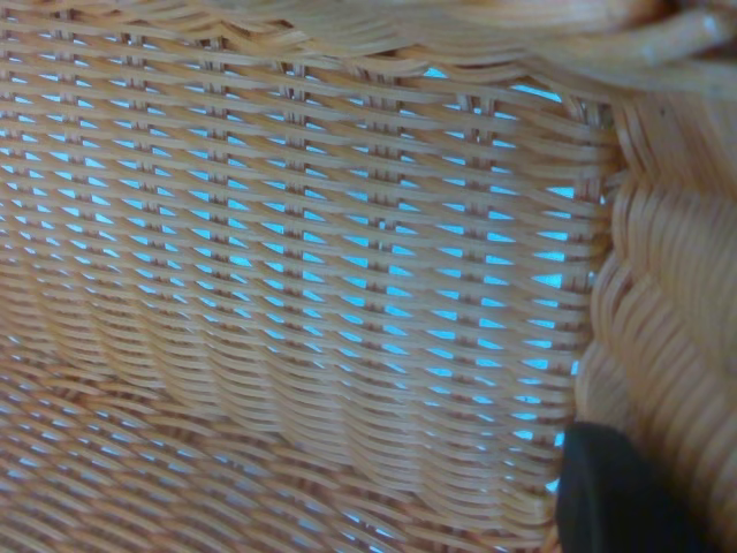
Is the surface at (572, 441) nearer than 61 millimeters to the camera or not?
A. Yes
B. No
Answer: B
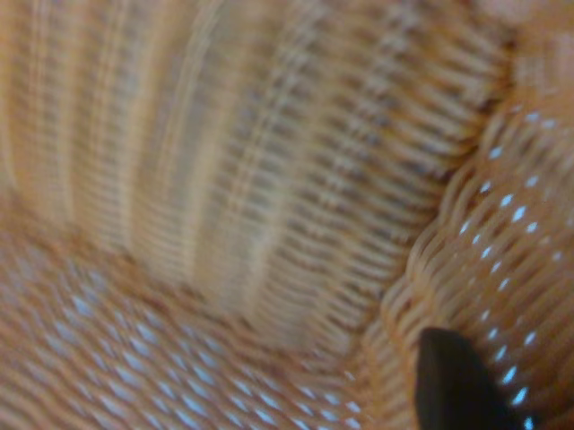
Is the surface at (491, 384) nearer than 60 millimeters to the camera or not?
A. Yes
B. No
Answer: B
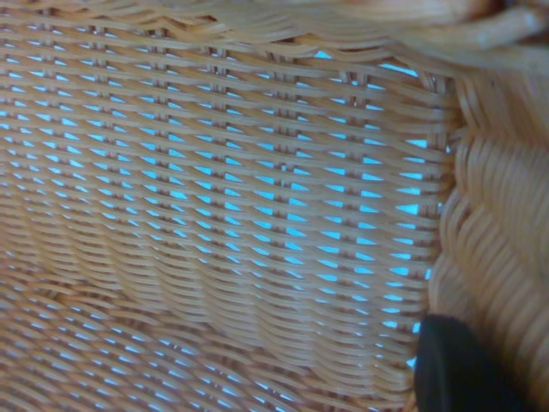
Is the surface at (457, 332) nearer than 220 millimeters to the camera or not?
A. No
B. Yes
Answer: B
